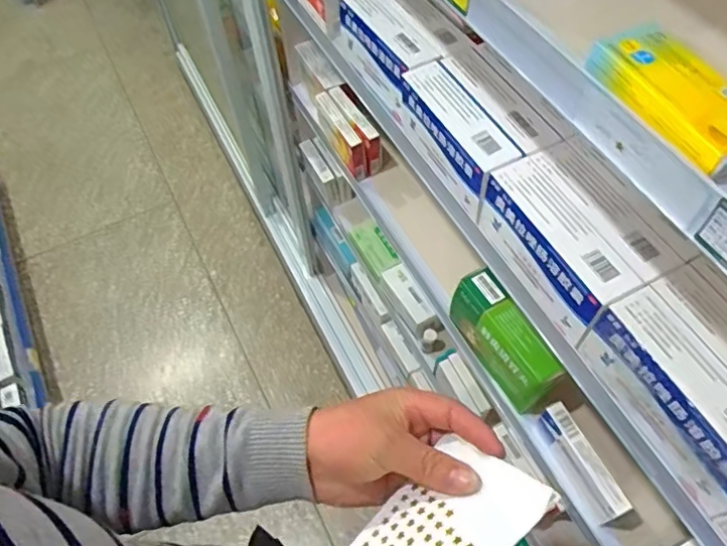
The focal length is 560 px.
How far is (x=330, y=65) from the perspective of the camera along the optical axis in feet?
3.189

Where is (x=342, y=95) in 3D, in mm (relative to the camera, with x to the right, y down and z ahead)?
(-34, -290, 920)

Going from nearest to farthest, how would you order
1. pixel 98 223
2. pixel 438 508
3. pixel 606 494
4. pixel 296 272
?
1. pixel 438 508
2. pixel 606 494
3. pixel 296 272
4. pixel 98 223

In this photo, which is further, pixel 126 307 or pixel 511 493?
pixel 126 307

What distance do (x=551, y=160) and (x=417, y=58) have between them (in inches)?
7.20

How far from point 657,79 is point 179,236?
1631mm

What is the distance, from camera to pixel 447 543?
1.087 ft

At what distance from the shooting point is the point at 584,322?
456 mm

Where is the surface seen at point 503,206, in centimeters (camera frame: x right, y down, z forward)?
(12.5, -6.0, 50.2)

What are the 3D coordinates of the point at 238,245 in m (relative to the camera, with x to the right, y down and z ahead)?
(-0.395, -0.087, 1.776)

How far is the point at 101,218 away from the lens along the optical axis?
1.835 meters

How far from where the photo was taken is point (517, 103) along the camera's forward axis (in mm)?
545

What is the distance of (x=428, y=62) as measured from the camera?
581mm

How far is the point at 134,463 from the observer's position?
1.277ft

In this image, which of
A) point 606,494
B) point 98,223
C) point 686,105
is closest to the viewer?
point 686,105

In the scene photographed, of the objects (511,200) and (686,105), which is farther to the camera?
(511,200)

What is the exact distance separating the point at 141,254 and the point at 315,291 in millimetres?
602

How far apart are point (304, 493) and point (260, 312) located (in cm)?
129.9

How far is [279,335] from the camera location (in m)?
1.658

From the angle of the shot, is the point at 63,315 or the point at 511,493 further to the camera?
the point at 63,315

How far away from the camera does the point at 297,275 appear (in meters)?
1.643

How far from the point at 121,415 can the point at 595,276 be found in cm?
36.8

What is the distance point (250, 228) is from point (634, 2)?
4.902ft
